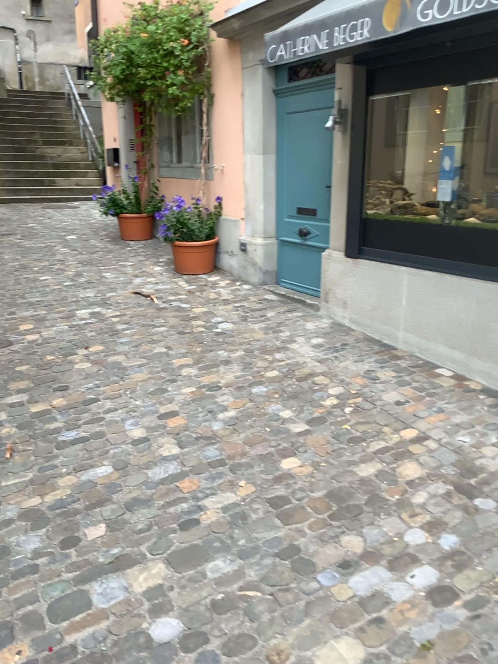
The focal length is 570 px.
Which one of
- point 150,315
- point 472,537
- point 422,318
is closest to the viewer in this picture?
point 472,537

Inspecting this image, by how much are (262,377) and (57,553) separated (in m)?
1.74

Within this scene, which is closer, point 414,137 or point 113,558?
point 113,558

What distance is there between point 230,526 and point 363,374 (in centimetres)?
165

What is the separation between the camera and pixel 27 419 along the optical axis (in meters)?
3.08

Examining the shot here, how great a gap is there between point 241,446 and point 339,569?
0.91m

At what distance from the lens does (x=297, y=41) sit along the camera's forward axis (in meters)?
3.42

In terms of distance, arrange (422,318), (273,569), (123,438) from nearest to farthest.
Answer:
(273,569)
(123,438)
(422,318)

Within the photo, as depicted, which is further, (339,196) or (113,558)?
(339,196)

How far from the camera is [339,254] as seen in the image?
4.50 m

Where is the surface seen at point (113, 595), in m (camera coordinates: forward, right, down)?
(1.96, -0.46, 0.90)

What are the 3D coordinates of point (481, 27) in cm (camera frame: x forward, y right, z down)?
(263, 109, -143)

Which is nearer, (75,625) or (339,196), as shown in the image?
(75,625)

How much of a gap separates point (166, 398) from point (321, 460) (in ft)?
3.42

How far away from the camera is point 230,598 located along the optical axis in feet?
6.36

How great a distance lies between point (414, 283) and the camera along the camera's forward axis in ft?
12.8

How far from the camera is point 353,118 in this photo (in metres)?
4.18

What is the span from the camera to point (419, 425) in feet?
9.93

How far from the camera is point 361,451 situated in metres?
2.79

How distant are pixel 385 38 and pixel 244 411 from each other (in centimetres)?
214

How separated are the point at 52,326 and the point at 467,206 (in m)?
3.19

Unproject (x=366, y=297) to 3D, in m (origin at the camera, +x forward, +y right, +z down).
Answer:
(4.32, 0.90, -0.27)

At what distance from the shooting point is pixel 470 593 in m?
1.96
